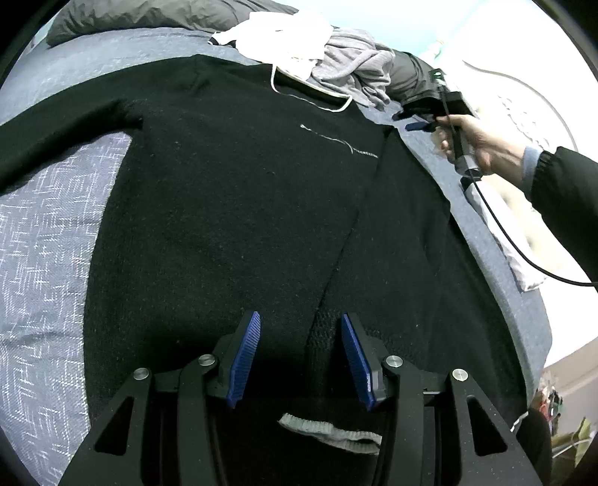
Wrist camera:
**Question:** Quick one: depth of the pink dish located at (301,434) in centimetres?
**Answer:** No pink dish in view

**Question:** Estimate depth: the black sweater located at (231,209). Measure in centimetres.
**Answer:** 14.1 centimetres

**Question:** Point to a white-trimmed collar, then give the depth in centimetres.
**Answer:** (310,95), 33.8 centimetres

